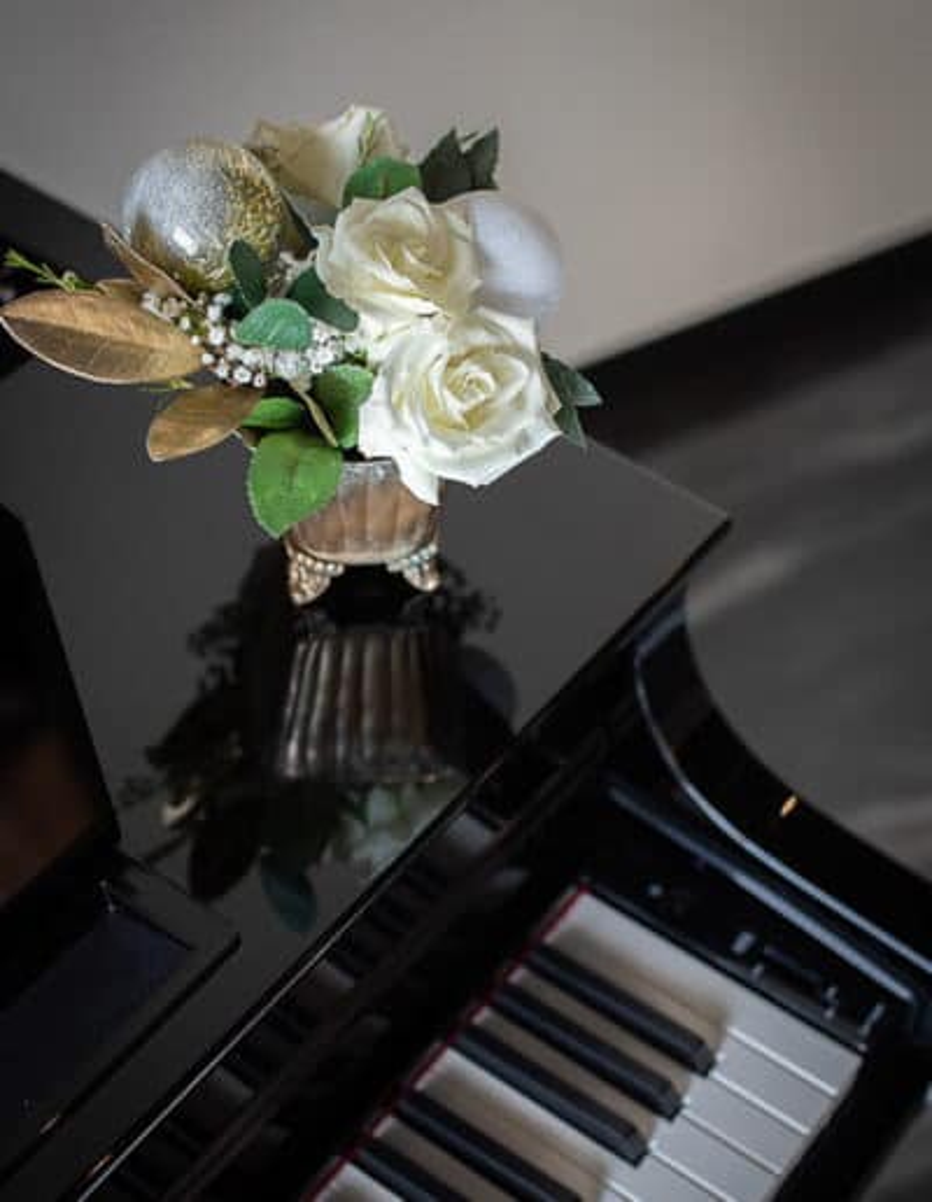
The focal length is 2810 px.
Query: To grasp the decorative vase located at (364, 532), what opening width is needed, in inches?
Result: It measures about 2.6 in.
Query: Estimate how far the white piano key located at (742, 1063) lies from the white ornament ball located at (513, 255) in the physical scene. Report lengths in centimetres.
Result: About 39.2 cm.
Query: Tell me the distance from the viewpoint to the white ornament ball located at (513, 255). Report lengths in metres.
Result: 1.096 m or so.
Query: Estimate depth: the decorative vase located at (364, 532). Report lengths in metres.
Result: About 1.181 m from the camera.
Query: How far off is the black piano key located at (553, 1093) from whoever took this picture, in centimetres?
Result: Estimated at 122.8 cm.
